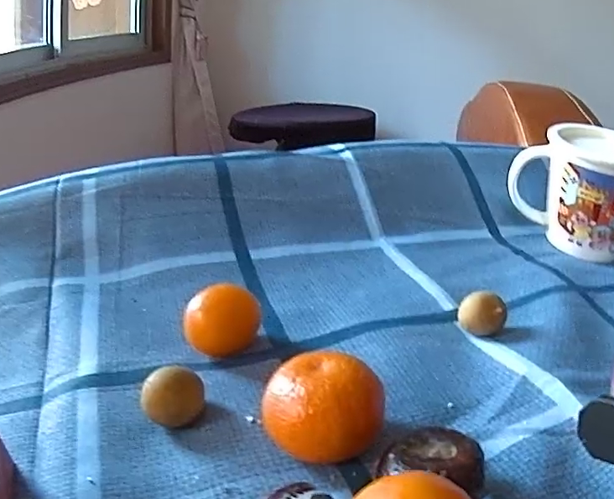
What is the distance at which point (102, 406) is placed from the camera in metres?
0.218

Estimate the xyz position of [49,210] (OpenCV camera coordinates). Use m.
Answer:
(-0.194, -0.039, 0.353)

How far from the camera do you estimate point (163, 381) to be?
0.206 m

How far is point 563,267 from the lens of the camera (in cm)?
35.7

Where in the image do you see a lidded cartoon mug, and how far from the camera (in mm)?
(592, 195), 347 mm

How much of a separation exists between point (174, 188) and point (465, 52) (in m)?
2.190

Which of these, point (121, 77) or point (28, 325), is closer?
point (28, 325)

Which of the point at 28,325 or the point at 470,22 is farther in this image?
the point at 470,22

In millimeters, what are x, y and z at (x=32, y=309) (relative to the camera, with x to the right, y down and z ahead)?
(-173, 26, 289)

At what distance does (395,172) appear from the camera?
41.8 centimetres

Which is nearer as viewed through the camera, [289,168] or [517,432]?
[517,432]

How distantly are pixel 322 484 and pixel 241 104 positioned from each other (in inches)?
98.88

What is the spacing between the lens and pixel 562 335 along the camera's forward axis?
0.257 m

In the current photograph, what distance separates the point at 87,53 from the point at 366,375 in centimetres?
194.5

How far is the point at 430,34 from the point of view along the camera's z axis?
7.284 feet

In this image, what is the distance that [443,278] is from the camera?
332 mm

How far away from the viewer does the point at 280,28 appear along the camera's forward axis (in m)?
2.352

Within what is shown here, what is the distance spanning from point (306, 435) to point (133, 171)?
0.909 ft
